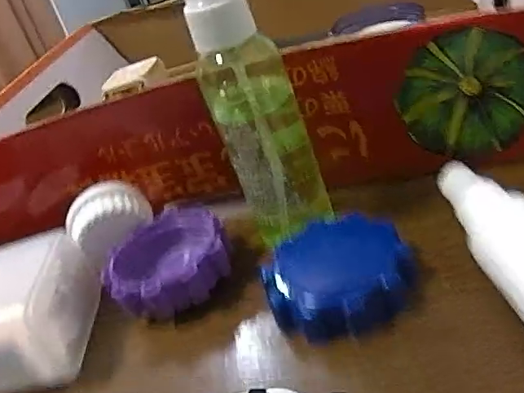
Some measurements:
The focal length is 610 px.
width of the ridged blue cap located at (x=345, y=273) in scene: 5.3 centimeters
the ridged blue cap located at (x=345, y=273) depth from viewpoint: 20.4 centimeters
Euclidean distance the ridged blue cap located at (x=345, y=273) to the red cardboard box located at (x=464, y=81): 9.4 centimeters
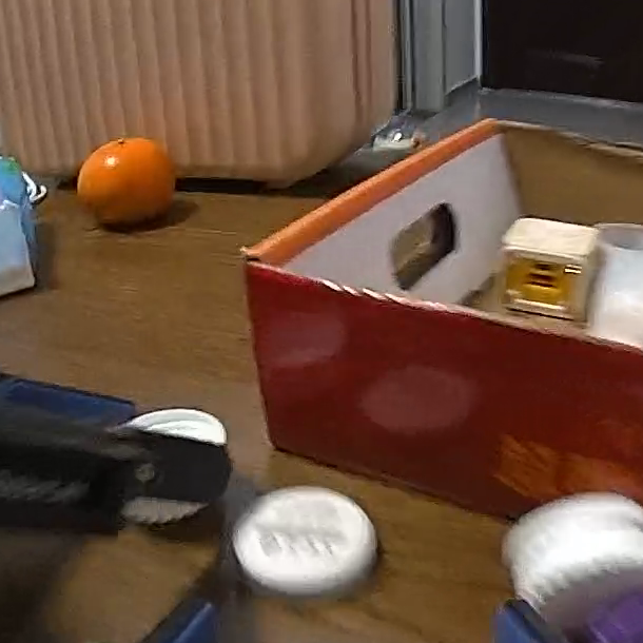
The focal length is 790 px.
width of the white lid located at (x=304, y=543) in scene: 4.2 centimeters
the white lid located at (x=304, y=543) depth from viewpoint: 22.6 centimeters
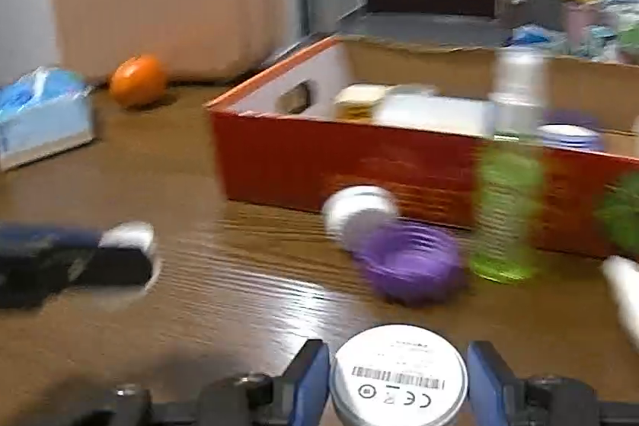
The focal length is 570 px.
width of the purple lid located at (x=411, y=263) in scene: 5.8 centimeters
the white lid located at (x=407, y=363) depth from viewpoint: 14.6 centimeters
